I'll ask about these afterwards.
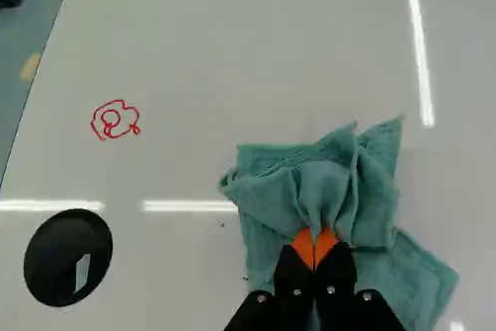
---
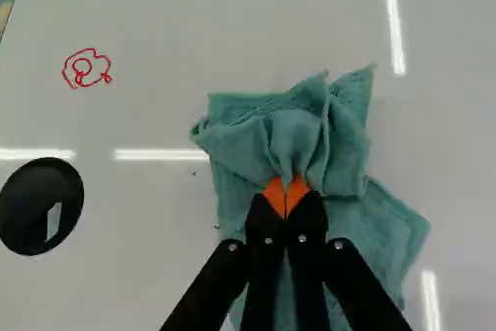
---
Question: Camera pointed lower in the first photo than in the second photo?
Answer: No

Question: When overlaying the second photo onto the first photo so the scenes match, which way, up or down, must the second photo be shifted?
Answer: Down

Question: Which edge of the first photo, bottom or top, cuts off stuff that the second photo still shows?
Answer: Bottom

